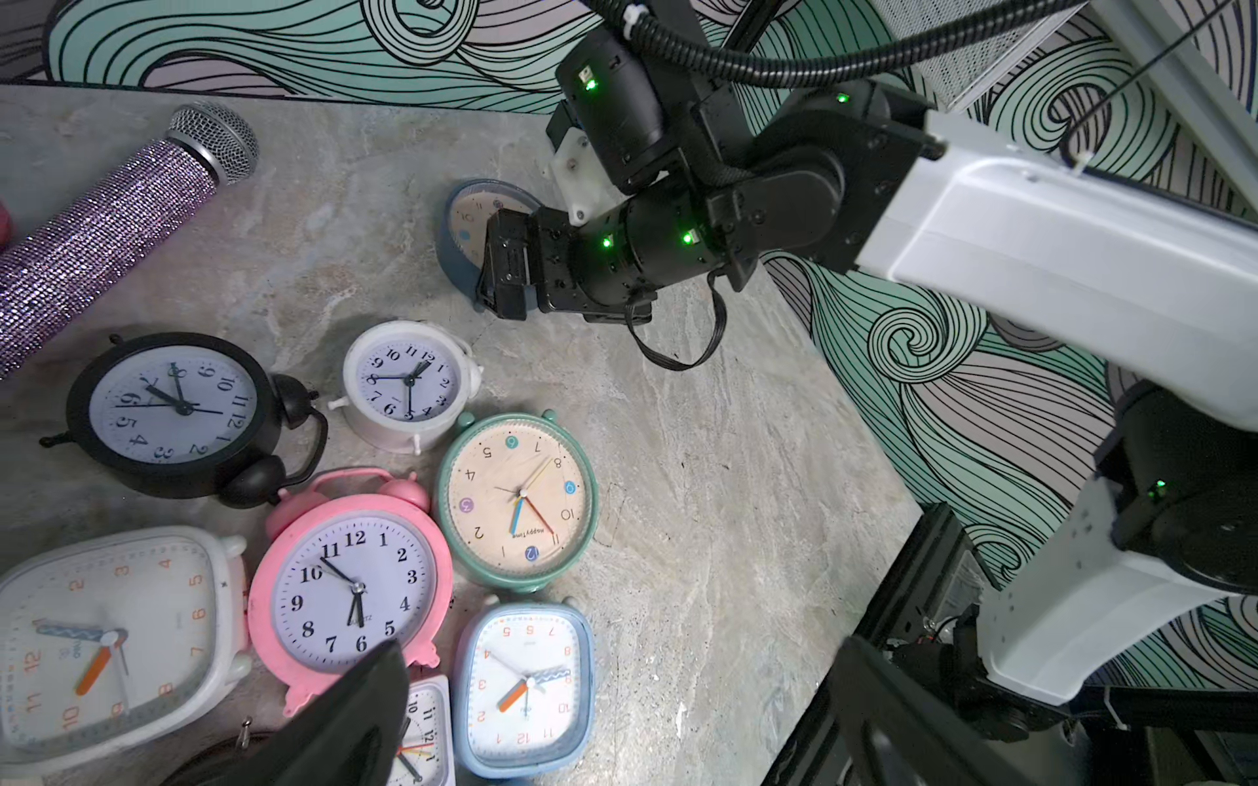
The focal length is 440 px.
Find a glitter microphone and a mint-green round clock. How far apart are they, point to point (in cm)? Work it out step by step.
Glitter microphone: pixel (133, 214), depth ≈ 28.7 cm
Mint-green round clock: pixel (517, 489), depth ≈ 34.1 cm
Difference in the image plane ≈ 29.8 cm
Depth difference = 34.1 − 28.7 = 5.4 cm
Total distance = √(difference in the image plane² + depth difference²) = √(29.8² + 5.4²) = 30.3 cm
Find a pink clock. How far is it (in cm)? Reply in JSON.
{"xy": [356, 574], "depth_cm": 27.3}
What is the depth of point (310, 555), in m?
0.263
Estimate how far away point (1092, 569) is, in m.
0.261
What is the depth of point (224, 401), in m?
0.271
